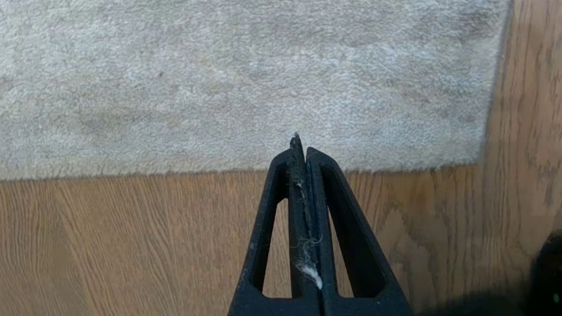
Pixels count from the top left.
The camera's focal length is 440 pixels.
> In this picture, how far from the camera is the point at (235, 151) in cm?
48.2
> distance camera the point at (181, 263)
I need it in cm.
54.7
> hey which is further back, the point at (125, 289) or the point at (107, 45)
point at (125, 289)
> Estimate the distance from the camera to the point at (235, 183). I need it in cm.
50.6
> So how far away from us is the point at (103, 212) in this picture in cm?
52.1
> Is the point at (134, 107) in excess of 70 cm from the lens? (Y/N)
N
